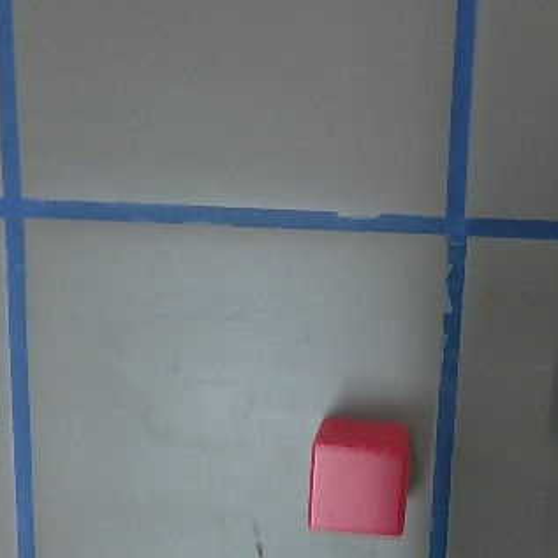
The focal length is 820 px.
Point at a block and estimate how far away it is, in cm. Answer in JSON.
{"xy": [361, 456], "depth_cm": 40.9}
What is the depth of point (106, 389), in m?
0.459
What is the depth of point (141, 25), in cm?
41.3
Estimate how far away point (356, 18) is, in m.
0.407
